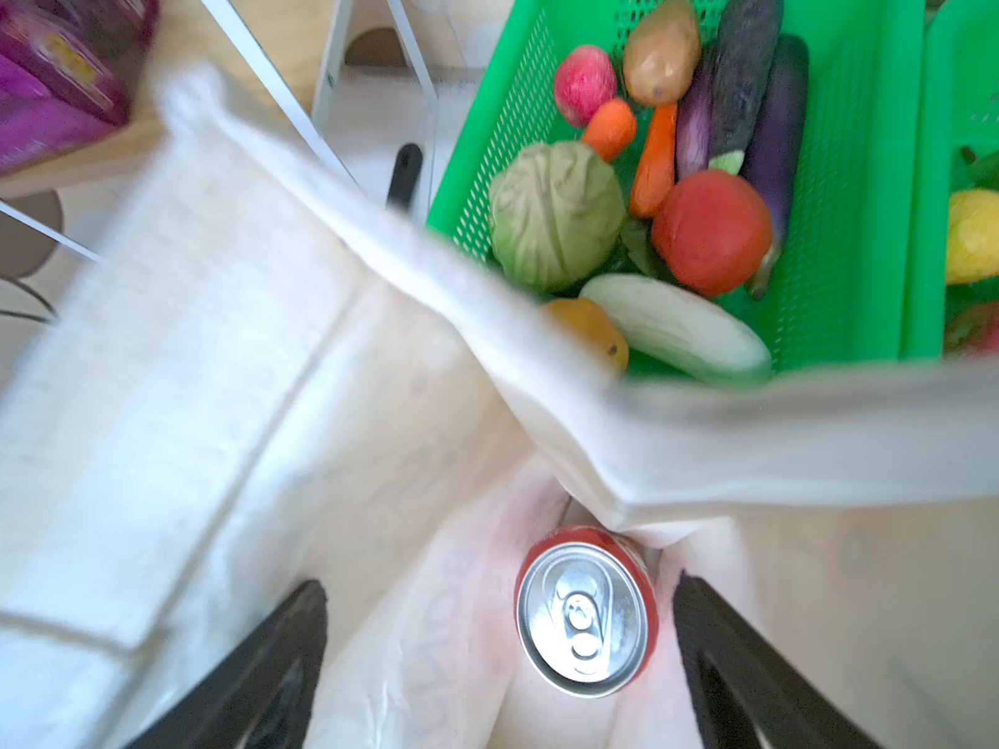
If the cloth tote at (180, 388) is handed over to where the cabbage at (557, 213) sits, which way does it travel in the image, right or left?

Right.

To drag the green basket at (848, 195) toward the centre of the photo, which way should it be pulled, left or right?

Left.

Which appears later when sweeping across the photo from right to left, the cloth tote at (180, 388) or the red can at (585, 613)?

The cloth tote.

